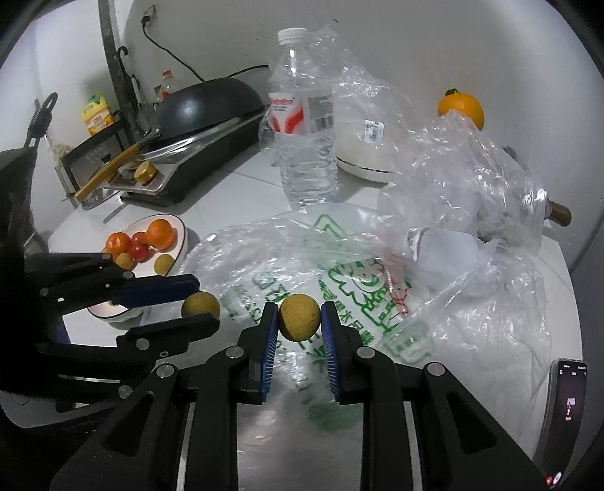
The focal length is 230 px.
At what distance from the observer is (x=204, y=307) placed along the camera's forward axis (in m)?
0.133

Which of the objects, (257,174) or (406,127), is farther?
(257,174)

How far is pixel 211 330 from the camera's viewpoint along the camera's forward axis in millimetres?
123

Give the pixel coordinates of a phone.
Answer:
(566, 408)

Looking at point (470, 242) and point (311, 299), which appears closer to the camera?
point (311, 299)

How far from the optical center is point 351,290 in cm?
21.3

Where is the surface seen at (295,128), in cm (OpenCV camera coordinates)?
(-0.4, -12.1, 21.8)

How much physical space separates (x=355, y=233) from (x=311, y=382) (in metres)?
0.131

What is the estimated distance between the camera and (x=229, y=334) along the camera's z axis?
193mm

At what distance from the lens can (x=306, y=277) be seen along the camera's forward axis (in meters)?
0.226

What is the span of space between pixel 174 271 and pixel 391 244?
21.1 cm

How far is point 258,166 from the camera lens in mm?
432

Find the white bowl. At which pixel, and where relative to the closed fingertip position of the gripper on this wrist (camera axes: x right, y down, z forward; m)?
(362, 166), offset (0.090, -0.149, 0.178)

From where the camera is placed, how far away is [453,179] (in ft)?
0.479

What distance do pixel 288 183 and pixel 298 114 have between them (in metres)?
0.095

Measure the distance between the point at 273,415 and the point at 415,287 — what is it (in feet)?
0.490

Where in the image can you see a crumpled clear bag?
(464, 170)

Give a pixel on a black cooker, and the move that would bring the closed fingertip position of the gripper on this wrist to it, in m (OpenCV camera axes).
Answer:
(211, 102), offset (-0.186, -0.344, 0.274)

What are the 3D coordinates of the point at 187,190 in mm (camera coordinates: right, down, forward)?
(-209, -106, 394)

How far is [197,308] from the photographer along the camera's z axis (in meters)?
0.131

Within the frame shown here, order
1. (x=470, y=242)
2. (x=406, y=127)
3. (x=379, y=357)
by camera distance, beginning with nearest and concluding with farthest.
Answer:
(x=379, y=357) → (x=470, y=242) → (x=406, y=127)
